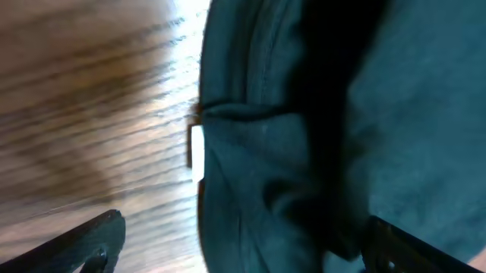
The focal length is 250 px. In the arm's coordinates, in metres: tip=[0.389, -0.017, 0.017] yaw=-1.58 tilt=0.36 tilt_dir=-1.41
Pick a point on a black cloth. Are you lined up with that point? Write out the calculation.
Black cloth: at (343, 80)
Going straight down, the gripper lands at: (223, 189)
Offset right in the picture ≈ 0.053 m
Offset up in the picture ≈ 0.049 m
Picture right, in the arm's axes = (cos(yaw), sin(yaw)) = (cos(-1.58), sin(-1.58)) = (-0.009, -1.000)
Picture up, in the arm's axes = (-sin(yaw), cos(yaw)) = (1.000, -0.009)
Move = offset right * picture right + offset up * picture up = 0.053 * (-0.009, -1.000) + 0.049 * (1.000, -0.009) = (0.049, -0.053) m
Goal = tip + move = (0.389, -0.017) + (0.049, -0.053) = (0.438, -0.070) m
Length of the move = sqrt(0.049^2 + (-0.053)^2) = 0.072 m
Lined up (within 0.02 m)? 0.072 >= 0.02, so no
